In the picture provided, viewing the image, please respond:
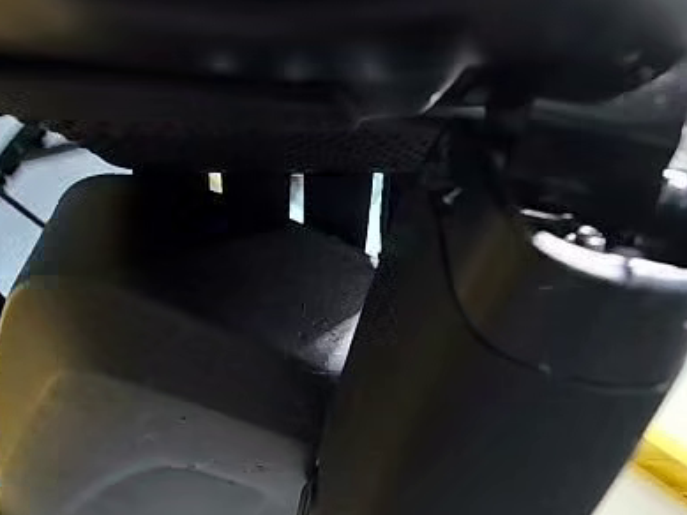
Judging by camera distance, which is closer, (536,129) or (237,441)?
(536,129)

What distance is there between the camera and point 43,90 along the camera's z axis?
0.201 feet

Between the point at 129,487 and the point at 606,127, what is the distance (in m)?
0.128

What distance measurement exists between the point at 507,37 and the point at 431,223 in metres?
0.023

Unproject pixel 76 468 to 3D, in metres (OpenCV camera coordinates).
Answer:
(-0.066, 0.053, 0.126)

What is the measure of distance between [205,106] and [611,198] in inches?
2.00

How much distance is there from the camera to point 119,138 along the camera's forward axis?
0.267 feet

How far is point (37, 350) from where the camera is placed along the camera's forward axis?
0.395ft

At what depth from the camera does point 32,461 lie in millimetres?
128

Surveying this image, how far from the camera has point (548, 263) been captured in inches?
2.45

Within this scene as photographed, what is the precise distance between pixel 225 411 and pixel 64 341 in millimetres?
40

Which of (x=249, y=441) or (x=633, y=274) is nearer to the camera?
(x=633, y=274)

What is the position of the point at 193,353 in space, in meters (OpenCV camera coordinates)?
(-0.034, 0.022, 0.119)

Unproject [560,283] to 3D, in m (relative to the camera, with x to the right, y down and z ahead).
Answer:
(0.025, 0.003, 0.063)

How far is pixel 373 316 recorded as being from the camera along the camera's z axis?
0.081m

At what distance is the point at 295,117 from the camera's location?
0.066m

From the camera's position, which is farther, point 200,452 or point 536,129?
point 200,452

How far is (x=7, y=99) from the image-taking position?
0.063 meters

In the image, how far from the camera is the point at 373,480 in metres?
0.082

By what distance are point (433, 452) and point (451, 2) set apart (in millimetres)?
57
